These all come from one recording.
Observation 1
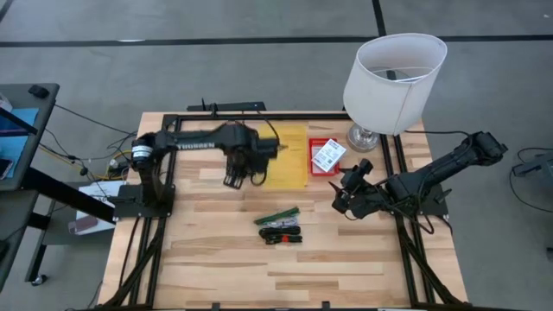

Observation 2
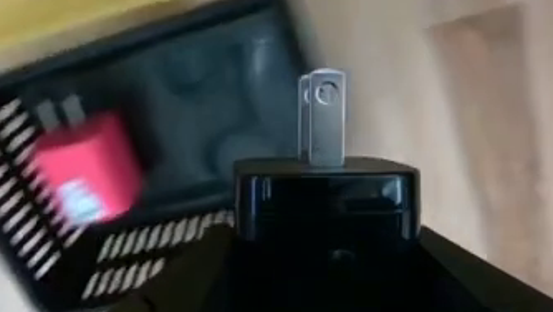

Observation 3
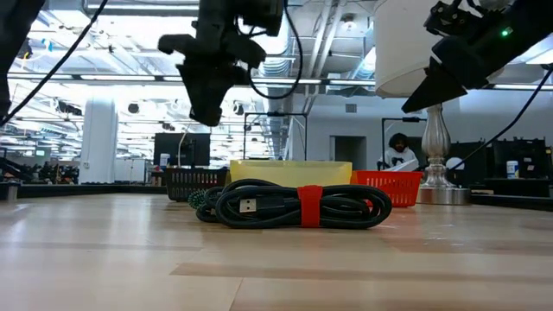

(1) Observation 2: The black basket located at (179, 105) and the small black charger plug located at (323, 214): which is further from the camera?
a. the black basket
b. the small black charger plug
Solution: a.
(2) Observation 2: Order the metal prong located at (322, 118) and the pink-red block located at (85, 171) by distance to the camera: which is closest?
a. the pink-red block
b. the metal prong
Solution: b.
